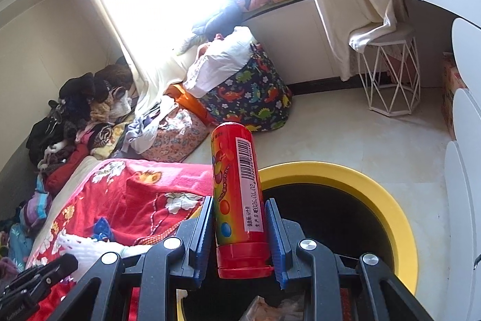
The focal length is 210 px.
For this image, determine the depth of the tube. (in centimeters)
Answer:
10.5 cm
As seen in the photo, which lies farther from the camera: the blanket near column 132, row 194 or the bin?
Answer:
The blanket
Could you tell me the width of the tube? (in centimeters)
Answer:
2.6 cm
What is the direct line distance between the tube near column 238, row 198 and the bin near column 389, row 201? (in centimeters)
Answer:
15.2 cm
